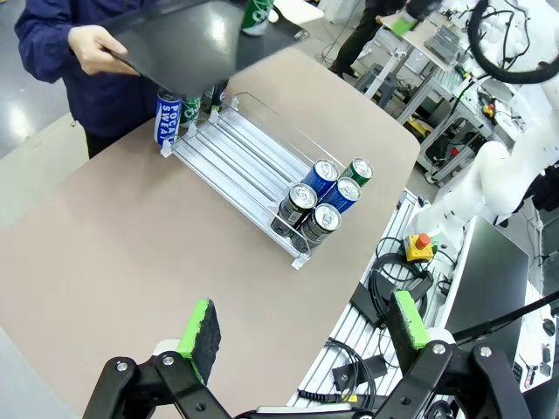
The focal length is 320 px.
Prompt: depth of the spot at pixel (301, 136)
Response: 81.5 centimetres.

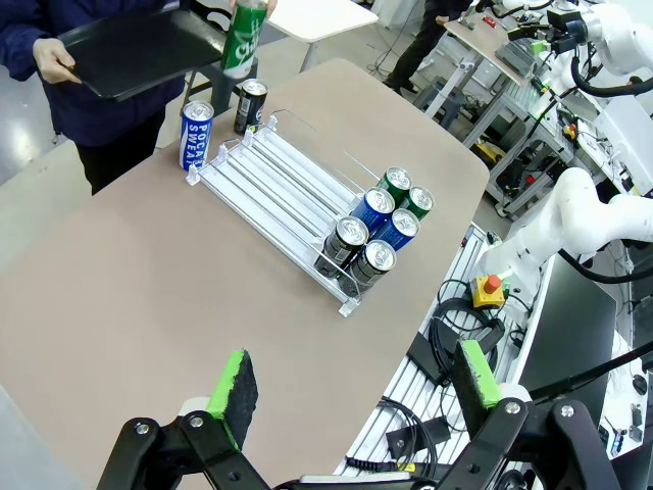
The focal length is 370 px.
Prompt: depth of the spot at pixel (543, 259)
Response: 86.4 centimetres.

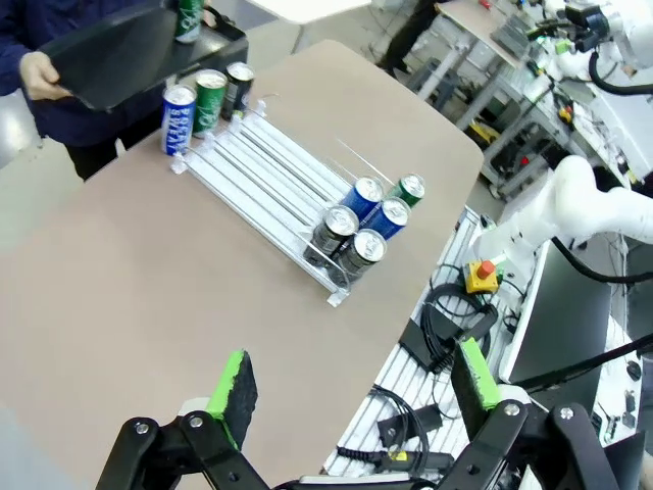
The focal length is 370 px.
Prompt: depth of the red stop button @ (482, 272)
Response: 86.3 centimetres.

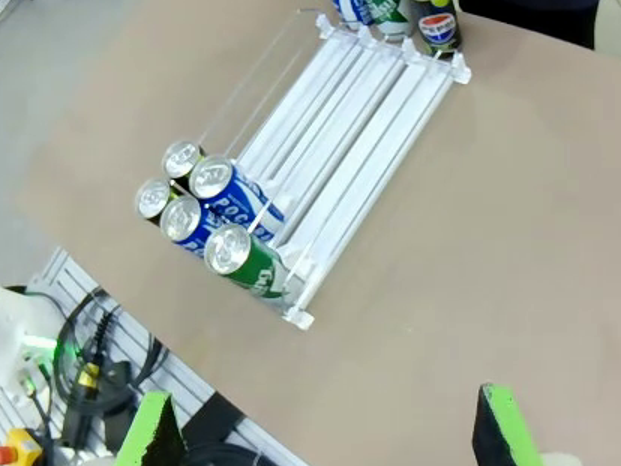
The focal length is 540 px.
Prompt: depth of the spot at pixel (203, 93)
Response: 83.3 centimetres.

